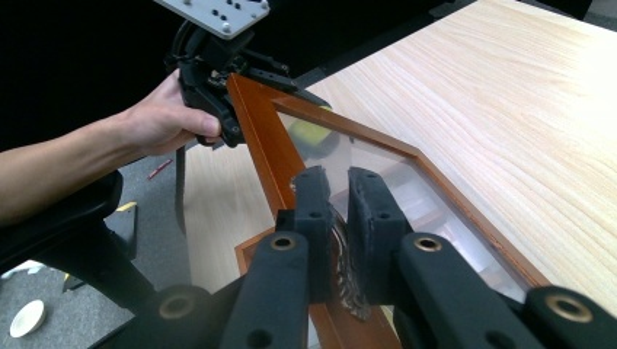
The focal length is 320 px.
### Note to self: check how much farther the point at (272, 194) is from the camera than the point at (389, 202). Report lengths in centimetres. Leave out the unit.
5.4

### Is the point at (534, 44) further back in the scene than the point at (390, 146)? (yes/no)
yes

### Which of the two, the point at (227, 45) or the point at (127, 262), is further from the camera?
point at (127, 262)

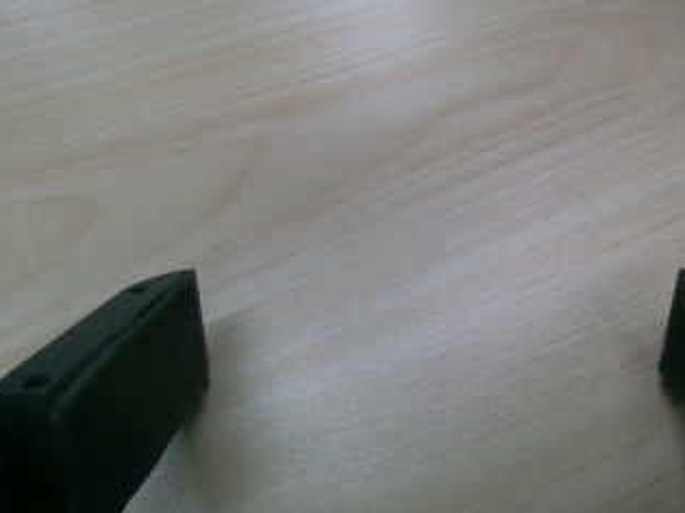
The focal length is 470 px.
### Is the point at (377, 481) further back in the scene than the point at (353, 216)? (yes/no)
no

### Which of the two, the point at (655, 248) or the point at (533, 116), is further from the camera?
point at (533, 116)

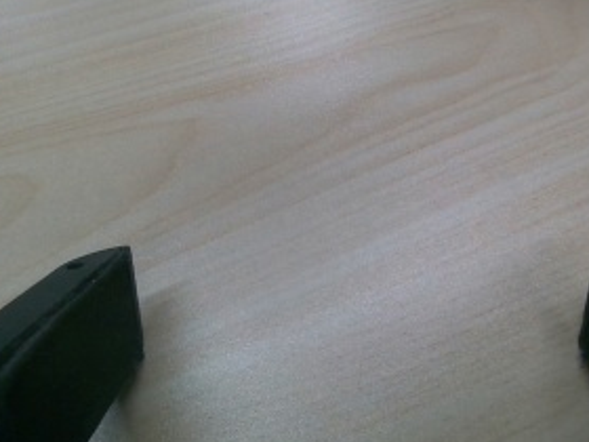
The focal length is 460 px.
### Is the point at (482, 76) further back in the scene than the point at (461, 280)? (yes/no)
yes

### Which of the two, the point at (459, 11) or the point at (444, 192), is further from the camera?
point at (459, 11)

